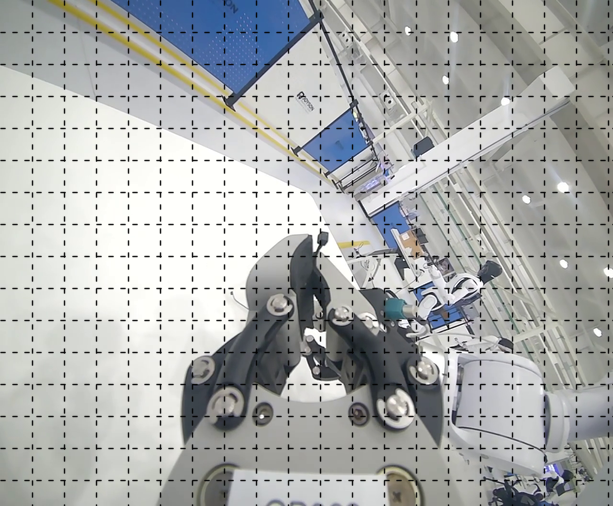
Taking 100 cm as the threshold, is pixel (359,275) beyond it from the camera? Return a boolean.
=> true
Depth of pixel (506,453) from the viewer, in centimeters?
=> 17
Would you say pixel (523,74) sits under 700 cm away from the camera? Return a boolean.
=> true
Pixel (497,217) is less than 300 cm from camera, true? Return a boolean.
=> false
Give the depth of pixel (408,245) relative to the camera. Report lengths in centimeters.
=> 269
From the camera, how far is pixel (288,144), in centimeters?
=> 329
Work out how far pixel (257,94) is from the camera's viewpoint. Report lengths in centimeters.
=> 227
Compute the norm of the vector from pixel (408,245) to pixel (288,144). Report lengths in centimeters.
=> 218
